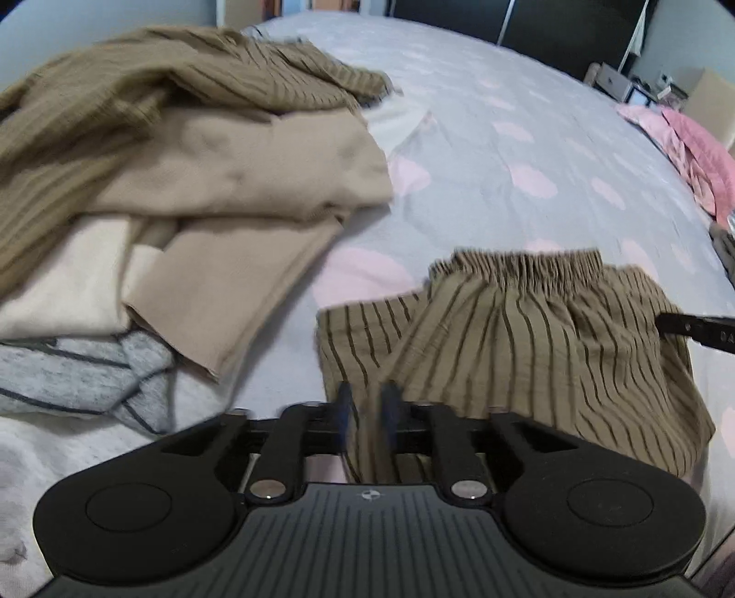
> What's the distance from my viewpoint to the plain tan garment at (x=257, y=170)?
0.176 metres
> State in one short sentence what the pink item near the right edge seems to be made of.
It seems to be made of soft fabric.
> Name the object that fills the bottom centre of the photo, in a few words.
black two-fingered robot gripper
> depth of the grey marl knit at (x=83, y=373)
0.115 metres
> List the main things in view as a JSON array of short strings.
["black gripper", "striped brown garment", "pile of folded clothes", "pale sheet with pink spots", "pink cloth", "dark panel in the background"]
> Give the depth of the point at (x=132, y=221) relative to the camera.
0.143 metres
